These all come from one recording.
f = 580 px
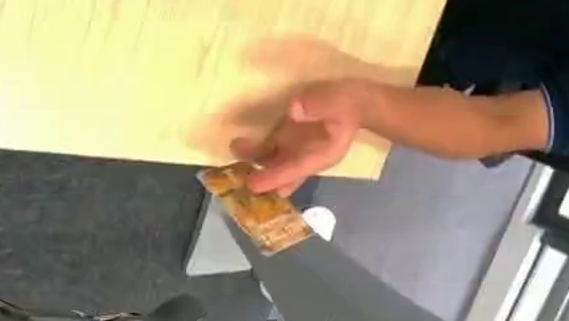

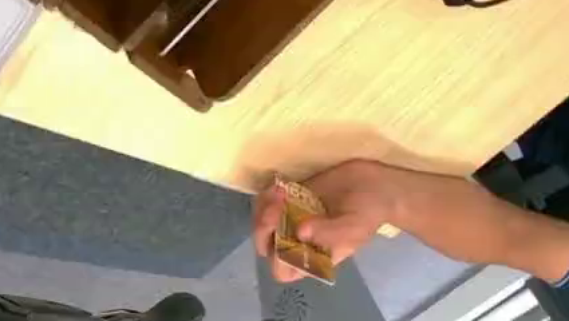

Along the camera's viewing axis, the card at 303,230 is 0.4 metres out.
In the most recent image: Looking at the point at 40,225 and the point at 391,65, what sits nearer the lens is the point at 391,65.
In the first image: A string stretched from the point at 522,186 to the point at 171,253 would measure 2.4 metres.
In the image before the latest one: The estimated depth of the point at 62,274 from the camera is 1.4 metres.
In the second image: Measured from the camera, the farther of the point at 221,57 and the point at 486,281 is the point at 486,281.
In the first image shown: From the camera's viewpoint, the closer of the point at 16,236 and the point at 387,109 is the point at 387,109.
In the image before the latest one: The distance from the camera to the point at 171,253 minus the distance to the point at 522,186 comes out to -1.7 metres.
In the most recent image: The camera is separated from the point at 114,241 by 1.9 metres.
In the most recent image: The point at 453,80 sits 0.5 metres from the camera.
